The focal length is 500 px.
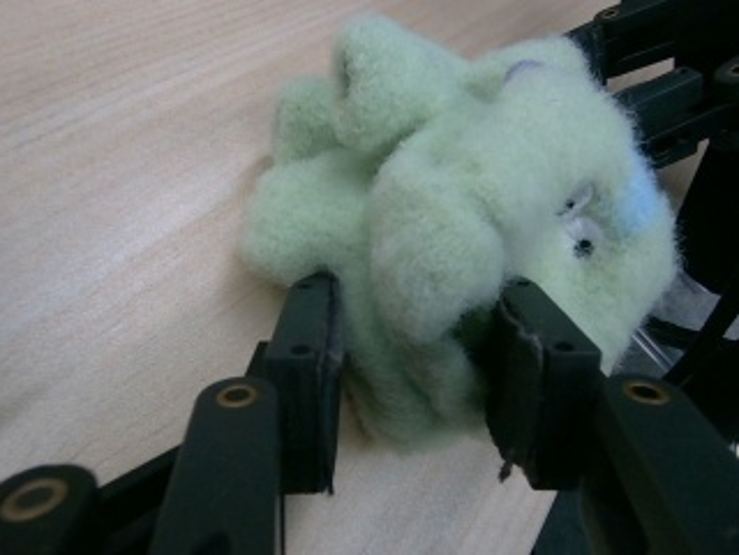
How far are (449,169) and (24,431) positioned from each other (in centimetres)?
8.2

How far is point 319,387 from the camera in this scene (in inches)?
2.68

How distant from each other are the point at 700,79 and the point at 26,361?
15.9 centimetres

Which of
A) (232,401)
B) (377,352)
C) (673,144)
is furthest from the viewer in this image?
(673,144)

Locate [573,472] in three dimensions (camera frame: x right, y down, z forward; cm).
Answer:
(2.8, 2.7, 6.9)

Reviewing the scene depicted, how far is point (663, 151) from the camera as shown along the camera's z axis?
131mm

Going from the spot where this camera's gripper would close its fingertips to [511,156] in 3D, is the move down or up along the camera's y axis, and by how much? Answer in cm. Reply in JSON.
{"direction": "up", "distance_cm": 2.6}

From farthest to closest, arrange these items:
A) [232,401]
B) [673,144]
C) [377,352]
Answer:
[673,144]
[377,352]
[232,401]

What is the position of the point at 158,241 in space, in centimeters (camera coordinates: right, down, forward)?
(-4.5, -0.8, 10.5)

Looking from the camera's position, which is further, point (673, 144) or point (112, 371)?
point (673, 144)

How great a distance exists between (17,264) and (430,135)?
79 millimetres

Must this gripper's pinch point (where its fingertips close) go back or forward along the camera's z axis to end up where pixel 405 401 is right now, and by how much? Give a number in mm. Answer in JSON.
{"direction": "back", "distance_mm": 25}

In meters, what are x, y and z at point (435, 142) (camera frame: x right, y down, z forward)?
(0.011, -0.023, 0.086)

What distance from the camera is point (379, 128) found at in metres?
0.089

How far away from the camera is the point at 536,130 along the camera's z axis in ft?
0.276

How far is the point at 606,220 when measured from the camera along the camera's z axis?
0.303ft

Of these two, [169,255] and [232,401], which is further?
[169,255]

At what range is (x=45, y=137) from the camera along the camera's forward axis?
10.2cm

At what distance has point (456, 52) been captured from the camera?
182 millimetres

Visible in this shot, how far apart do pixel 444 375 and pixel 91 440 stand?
62 mm

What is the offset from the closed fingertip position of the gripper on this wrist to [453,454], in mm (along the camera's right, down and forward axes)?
(10, 35, 5)

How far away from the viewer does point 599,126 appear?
89mm

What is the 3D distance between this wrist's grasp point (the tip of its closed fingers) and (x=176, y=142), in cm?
6.7

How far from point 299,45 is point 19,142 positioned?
80 millimetres

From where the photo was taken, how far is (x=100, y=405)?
89 mm

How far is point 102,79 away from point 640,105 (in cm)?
12.9
